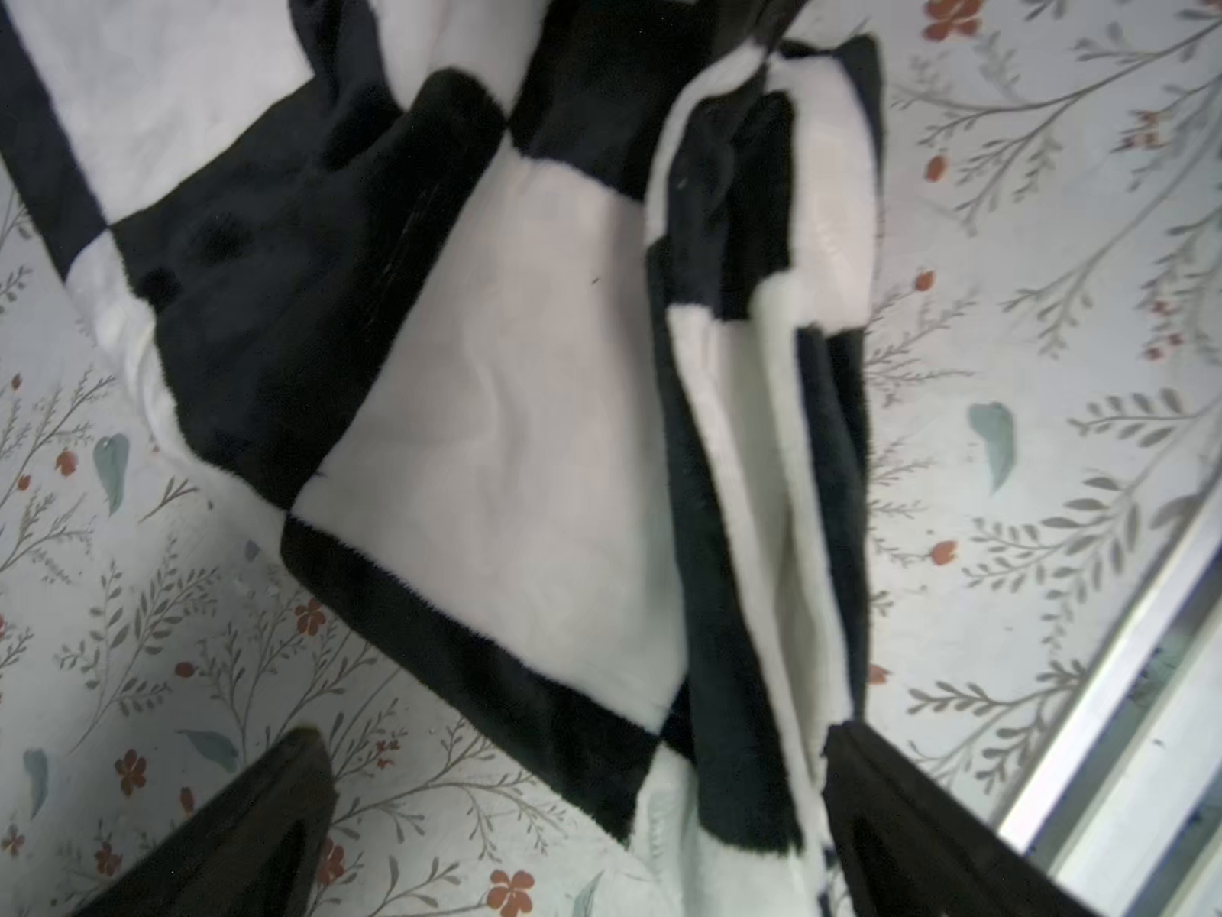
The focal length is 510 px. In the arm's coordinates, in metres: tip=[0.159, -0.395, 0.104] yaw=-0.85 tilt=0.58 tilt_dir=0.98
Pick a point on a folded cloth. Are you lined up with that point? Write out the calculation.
Folded cloth: at (497, 445)
Going straight down, the gripper lands at: (612, 632)
Gap right in the picture ~ -0.042 m
Gap up in the picture ~ 0.062 m
Picture right, in the arm's axes = (cos(yaw), sin(yaw)) = (cos(-0.85), sin(-0.85)) = (0.660, -0.751)
Picture up, in the arm's axes = (-sin(yaw), cos(yaw)) = (0.751, 0.660)
Move = gap right * picture right + gap up * picture up = -0.042 * (0.660, -0.751) + 0.062 * (0.751, 0.660) = (0.019, 0.072) m
Target = tip + move = (0.159, -0.395) + (0.019, 0.072) = (0.178, -0.323) m
Length of the move = sqrt(0.019**2 + 0.072**2) = 0.074 m
Lined up (within 0.02 m)? 0.074 >= 0.02, so no
